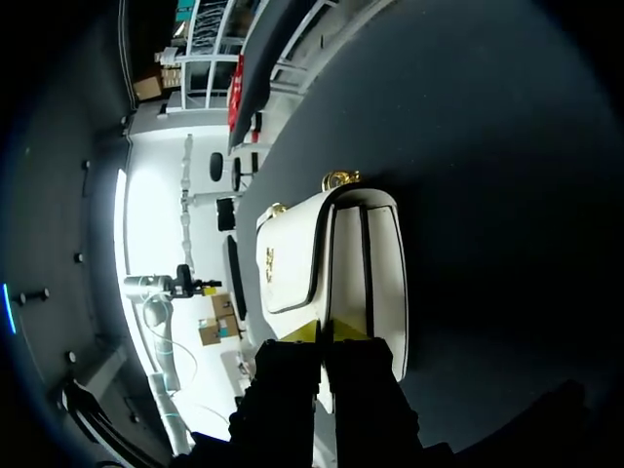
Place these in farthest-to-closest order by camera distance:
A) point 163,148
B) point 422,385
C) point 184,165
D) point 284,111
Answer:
point 163,148
point 284,111
point 184,165
point 422,385

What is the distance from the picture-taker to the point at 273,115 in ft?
8.51

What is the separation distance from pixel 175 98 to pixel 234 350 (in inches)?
170.99

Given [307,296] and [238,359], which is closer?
[307,296]

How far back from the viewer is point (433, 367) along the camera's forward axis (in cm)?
11.2

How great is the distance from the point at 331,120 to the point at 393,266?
164 millimetres

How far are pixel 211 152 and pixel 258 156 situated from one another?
874 mm

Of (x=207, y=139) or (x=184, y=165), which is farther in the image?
(x=207, y=139)

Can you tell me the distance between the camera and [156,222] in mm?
2406

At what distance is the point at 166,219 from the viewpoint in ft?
8.19

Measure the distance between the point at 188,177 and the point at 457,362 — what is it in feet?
8.71

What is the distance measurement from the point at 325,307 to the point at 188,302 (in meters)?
3.11

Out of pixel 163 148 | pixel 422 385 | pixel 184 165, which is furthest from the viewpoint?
pixel 163 148

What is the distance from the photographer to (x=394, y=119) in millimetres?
125

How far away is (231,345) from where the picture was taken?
2.74 meters

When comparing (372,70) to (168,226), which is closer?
(372,70)

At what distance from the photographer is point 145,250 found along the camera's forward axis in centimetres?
230.0

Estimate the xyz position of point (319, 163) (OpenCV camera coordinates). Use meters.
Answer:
(-0.005, -0.088, 0.220)

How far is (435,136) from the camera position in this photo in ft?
0.33

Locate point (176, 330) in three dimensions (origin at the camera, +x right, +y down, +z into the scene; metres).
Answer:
(-2.157, 1.292, 2.277)

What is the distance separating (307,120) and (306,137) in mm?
25

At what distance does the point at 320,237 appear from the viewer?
0.388 feet

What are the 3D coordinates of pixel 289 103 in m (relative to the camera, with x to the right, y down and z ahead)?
(-0.420, -1.685, 2.087)
